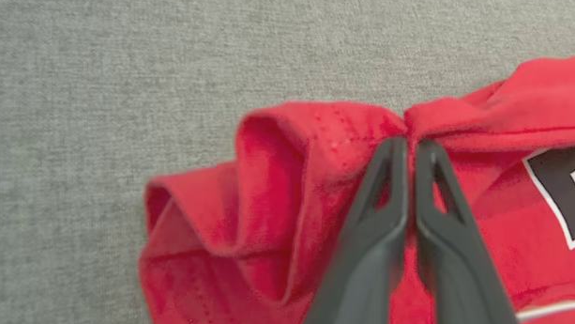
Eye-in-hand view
Input: distance the spot at pixel (71, 185) and the spot at pixel (467, 15)
(Unit: cm)
Output: 17.1 cm or so.
Input: Tell me how far into the scene the spot at pixel (184, 263) sits, measured from the camera. (Unit: cm)
Output: The depth is 12.8 cm.
Input: What depth does the camera see the spot at pixel (89, 31) at? (Unit: cm)
Output: I'd estimate 14.9 cm.
